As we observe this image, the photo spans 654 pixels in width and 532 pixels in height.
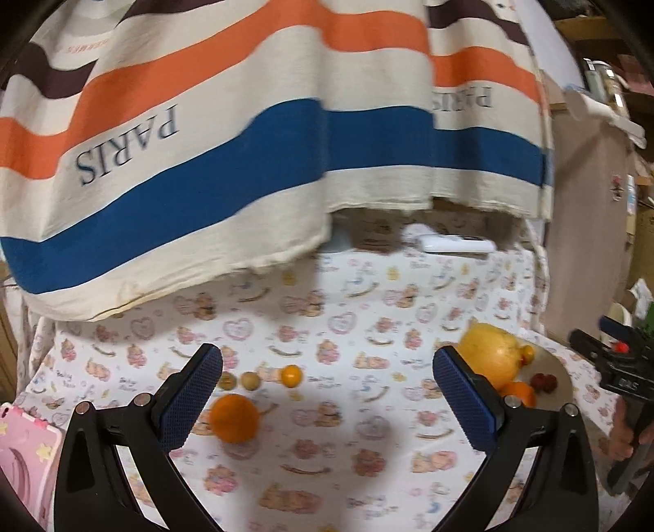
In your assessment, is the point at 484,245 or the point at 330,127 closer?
the point at 330,127

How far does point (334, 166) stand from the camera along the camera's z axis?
0.235 metres

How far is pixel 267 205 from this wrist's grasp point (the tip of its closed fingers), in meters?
0.096

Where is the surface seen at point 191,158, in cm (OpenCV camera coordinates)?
(-11.6, -10.0, 17.9)

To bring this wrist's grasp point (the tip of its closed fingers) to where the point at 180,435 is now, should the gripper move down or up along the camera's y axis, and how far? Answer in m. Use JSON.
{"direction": "down", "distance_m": 0.020}

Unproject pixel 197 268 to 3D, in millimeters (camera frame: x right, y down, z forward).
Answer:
(-112, -4, 200)

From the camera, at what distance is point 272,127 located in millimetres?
152

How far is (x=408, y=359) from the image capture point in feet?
1.071

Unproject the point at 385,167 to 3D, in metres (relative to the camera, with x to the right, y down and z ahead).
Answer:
(0.060, -0.105, 0.231)

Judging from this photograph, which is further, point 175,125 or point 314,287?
point 314,287

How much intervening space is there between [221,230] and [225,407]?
15.6cm

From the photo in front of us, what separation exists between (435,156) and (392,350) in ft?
0.988

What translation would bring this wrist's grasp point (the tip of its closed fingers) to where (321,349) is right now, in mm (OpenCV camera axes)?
(-5, 65, 187)

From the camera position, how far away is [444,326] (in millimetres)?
365

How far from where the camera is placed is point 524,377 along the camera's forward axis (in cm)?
24.6

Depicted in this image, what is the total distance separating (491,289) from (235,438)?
1.465ft

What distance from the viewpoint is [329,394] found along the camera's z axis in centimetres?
26.5

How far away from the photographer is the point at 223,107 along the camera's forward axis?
0.168 m

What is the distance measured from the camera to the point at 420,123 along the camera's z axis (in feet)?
0.694

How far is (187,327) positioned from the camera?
270 mm

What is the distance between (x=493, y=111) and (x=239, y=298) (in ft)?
1.358

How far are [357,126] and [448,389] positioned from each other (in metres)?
0.239

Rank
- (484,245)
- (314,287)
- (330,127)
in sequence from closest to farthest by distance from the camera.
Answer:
(330,127) < (314,287) < (484,245)

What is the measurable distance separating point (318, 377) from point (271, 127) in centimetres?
27.3

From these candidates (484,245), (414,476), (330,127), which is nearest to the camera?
(414,476)

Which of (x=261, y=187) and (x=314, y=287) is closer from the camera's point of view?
(x=261, y=187)

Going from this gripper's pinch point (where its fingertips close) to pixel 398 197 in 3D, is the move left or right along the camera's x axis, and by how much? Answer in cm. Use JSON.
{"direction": "right", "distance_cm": 7.3}
